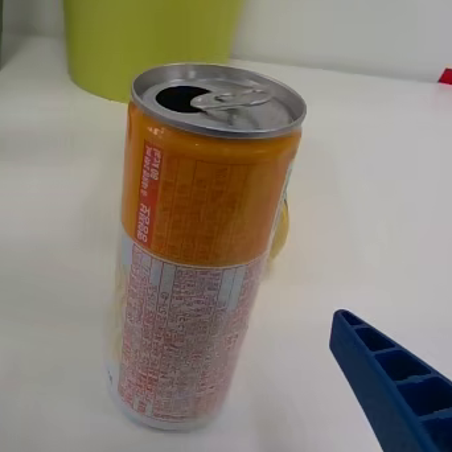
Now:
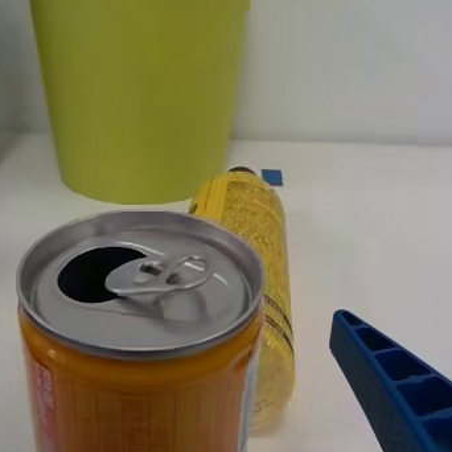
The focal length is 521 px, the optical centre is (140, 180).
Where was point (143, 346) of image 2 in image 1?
[232, 130]
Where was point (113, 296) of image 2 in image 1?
[197, 110]
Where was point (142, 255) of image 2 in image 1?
[213, 92]
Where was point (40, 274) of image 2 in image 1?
[143, 93]
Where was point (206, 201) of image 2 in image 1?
hidden
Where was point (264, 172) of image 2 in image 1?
hidden
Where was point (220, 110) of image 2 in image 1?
[225, 22]
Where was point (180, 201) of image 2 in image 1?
hidden
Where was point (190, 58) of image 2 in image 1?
out of view
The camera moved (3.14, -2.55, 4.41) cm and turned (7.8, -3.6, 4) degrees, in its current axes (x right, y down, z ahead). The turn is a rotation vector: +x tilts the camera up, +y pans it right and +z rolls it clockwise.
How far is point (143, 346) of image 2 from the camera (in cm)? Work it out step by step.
Same point in image 1: (232, 130)
Lens distortion: small
Corrected for the turn = (232, 130) rotated by (-7.8, 3.6, -4) degrees = (264, 193)
Parallax in y = 193 − 346 = -153 px
Pixels from centre = 193 − 180 = 13 px
Depth = (focal length × move down − pixels from centre × move ahead) ÷ parallax = (521 × (-2.55) − 13 × 4.41) ÷ (-153) = (-1328.55 − 57.33) ÷ (-153) = -1385.88 ÷ (-153) = 9.1 cm
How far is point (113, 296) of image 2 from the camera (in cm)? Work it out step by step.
Same point in image 1: (197, 110)
Lens distortion: small
Corrected for the turn = (197, 110) rotated by (-7.8, 3.6, -4) degrees = (227, 176)
Parallax in y = 176 − 296 = -120 px
Pixels from centre = 176 − 180 = -4 px
Depth = (focal length × move down − pixels from centre × move ahead) ÷ parallax = (521 × (-2.55) − (-4) × 4.41) ÷ (-120) = (-1328.55 − (-17.64)) ÷ (-120) = -1310.91 ÷ (-120) = 10.9 cm
